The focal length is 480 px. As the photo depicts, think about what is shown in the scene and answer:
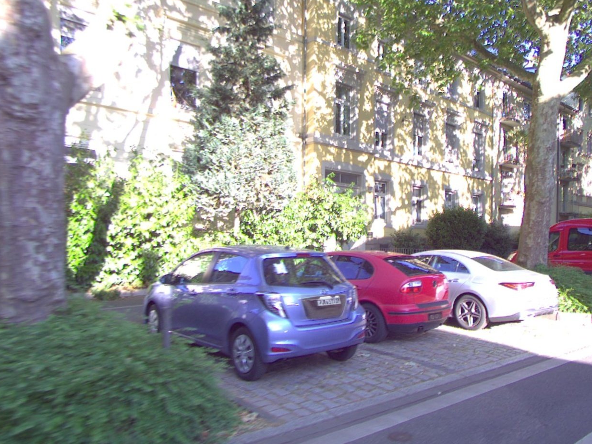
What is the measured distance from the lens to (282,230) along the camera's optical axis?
48.8 ft

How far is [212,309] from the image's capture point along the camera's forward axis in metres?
5.80

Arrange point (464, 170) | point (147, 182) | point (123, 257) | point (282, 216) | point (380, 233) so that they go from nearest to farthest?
point (123, 257), point (147, 182), point (282, 216), point (380, 233), point (464, 170)

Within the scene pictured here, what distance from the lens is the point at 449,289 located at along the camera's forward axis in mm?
7912

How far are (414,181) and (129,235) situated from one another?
17254 millimetres

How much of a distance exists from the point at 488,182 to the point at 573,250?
52.3 ft

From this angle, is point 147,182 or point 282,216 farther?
point 282,216

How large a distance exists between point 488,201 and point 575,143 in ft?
47.9

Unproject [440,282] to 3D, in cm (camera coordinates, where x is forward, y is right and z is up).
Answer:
(762, 235, -95)

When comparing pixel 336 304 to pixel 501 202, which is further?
pixel 501 202

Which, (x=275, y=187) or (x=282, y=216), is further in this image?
(x=282, y=216)

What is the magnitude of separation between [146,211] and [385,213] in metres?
14.6

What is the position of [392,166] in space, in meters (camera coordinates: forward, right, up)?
(24.38, 4.94, 2.75)

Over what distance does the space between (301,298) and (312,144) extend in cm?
1533

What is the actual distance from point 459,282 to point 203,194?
7764 millimetres

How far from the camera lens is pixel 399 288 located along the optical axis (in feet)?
23.6

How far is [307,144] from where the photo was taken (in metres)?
20.4

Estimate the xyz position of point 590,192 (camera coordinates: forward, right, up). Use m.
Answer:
(42.06, 26.73, 2.58)

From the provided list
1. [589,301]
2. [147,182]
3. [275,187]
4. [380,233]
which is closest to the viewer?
[589,301]

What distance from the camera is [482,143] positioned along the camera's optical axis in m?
30.5

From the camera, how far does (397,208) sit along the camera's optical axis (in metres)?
24.6

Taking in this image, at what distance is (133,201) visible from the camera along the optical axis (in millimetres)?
12334

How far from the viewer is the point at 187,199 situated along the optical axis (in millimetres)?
12792
